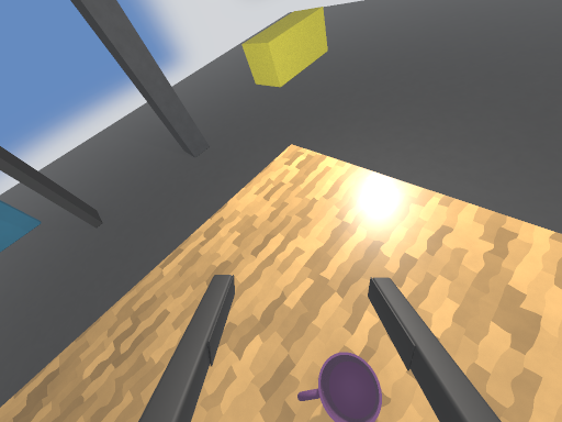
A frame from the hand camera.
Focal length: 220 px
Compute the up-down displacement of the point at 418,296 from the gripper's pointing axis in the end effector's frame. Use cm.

19.2 down

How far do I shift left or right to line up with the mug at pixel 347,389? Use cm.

8.9 right

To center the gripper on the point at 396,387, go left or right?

right

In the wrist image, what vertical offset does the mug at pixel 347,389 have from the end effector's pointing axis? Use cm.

29.3 down

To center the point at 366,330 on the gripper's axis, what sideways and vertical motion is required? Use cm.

13.3 right / 24.2 down

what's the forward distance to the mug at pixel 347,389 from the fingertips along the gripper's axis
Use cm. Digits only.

14.7

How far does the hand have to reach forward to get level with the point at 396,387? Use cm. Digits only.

14.1

